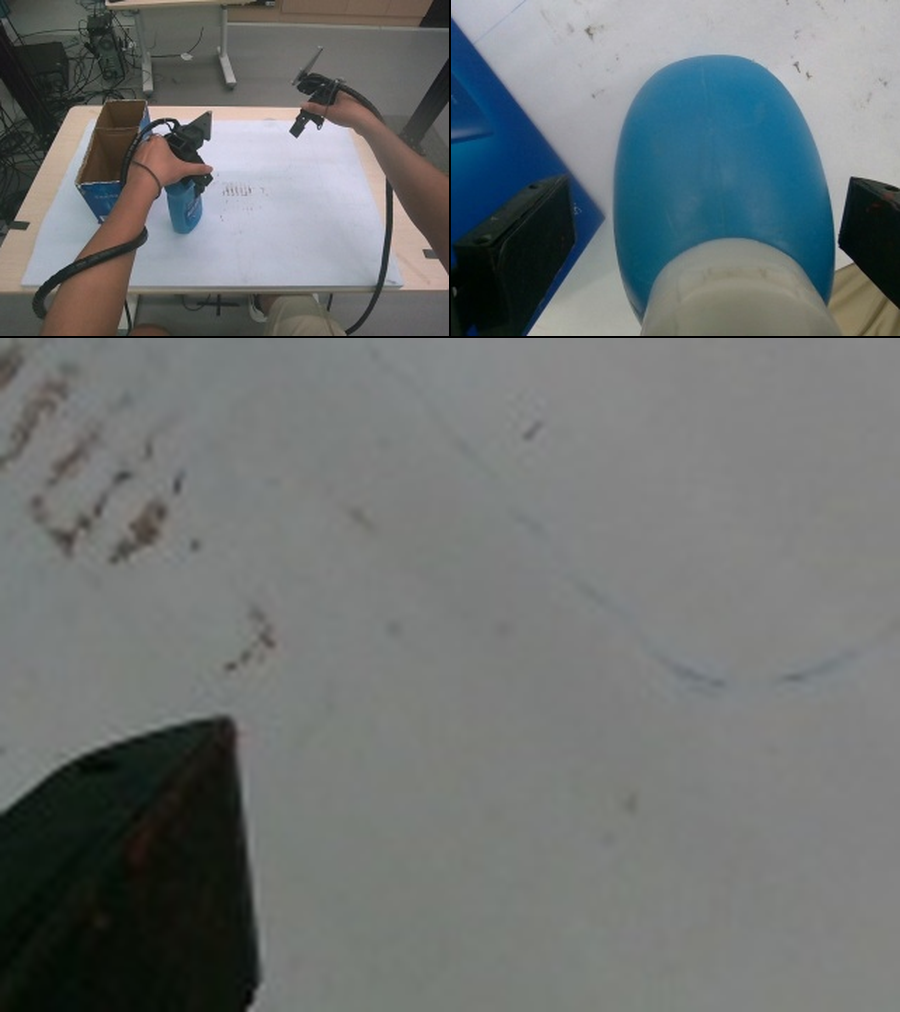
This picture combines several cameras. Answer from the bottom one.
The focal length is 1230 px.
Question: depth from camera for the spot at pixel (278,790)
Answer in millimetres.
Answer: 251 mm.

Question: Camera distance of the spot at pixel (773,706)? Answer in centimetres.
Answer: 21.9 cm.

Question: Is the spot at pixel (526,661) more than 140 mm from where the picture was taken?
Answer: Yes.

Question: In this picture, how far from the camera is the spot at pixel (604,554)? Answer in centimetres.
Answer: 22.8 cm.

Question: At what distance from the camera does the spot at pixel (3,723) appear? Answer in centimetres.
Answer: 26.9 cm.

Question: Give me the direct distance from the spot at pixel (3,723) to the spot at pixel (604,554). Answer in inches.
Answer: 5.1 in.

